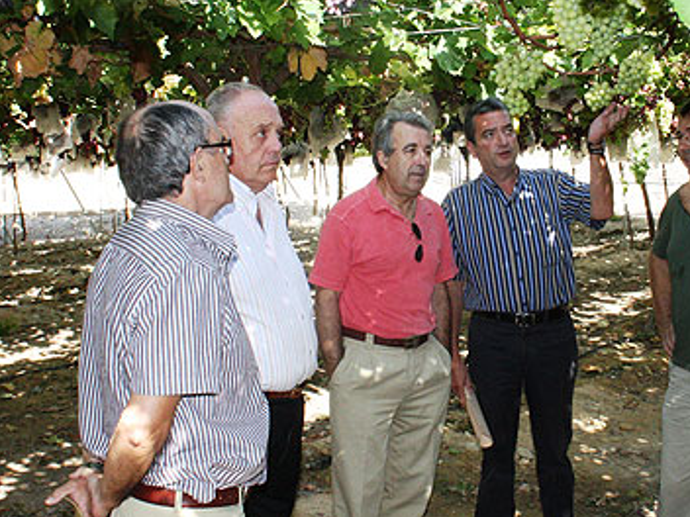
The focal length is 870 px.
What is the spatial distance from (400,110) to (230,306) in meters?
1.66

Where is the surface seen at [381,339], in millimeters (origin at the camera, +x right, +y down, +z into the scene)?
(142, 314, 3371)

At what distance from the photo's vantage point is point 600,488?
16.3ft

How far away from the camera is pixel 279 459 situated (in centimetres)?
285

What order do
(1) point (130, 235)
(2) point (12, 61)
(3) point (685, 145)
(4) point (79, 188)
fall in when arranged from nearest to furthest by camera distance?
(1) point (130, 235), (3) point (685, 145), (2) point (12, 61), (4) point (79, 188)

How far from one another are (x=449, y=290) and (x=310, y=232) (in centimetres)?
1710

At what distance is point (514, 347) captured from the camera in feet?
11.8

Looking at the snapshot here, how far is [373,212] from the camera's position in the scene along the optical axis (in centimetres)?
341

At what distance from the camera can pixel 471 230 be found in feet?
12.3

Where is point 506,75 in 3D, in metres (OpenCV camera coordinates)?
(0.86, -0.98, 4.58)

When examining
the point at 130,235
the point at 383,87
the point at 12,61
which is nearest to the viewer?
the point at 130,235

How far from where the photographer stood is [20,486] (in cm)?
538

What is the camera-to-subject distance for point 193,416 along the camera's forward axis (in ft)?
6.65

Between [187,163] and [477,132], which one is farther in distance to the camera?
[477,132]

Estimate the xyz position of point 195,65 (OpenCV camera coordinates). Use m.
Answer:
(-1.04, -1.35, 6.26)

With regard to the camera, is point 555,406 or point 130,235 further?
point 555,406

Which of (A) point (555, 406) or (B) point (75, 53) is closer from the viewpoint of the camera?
(A) point (555, 406)

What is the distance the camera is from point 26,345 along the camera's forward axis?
31.6 feet

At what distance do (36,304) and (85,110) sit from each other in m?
2.64

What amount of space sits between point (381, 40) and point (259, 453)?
12.2 ft

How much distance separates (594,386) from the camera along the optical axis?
7.39 m

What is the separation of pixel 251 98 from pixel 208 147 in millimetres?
783

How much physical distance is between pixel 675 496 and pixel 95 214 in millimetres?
23878
